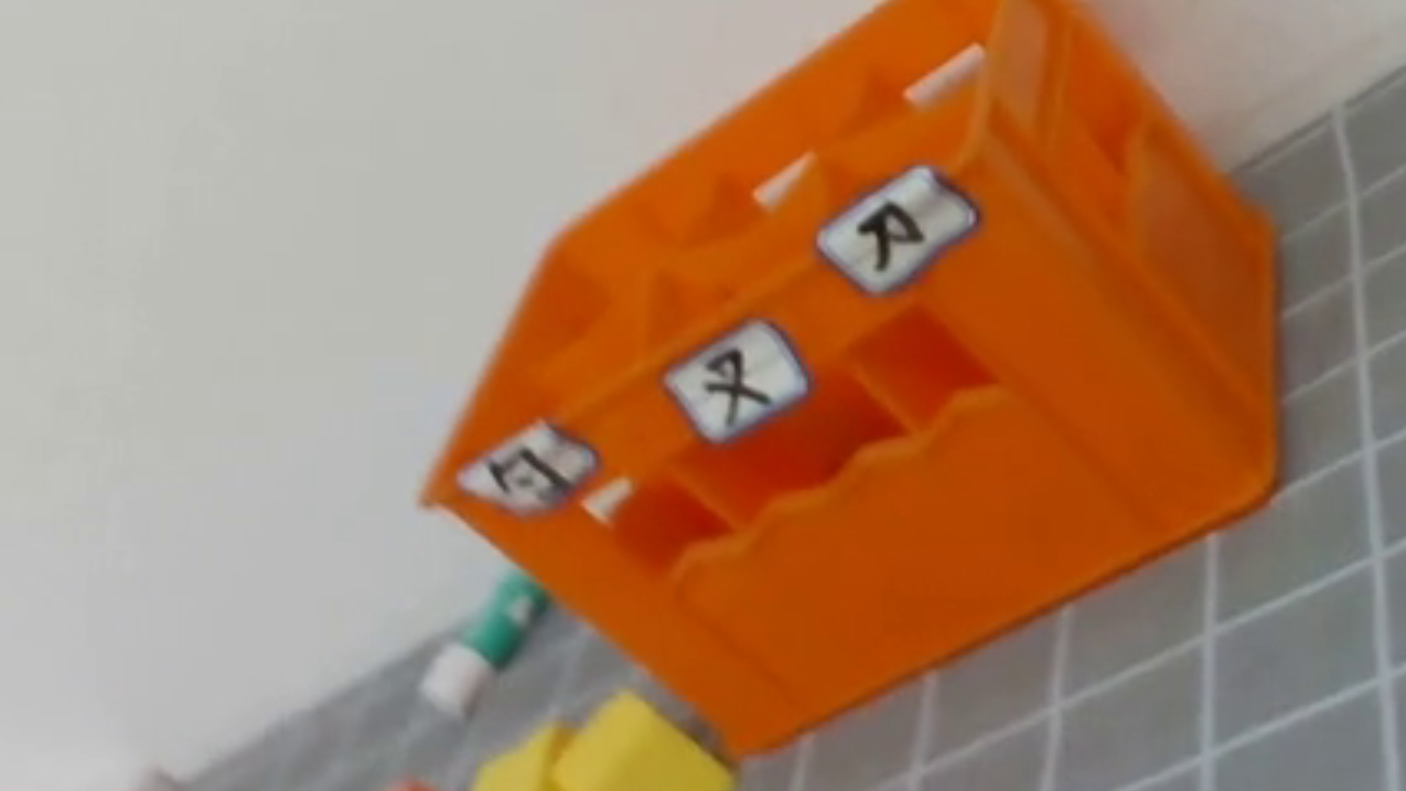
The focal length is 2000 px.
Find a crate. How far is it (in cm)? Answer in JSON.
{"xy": [914, 355], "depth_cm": 50.4}
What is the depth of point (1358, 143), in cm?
62.5
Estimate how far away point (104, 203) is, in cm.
73.7
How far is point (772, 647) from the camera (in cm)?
57.7
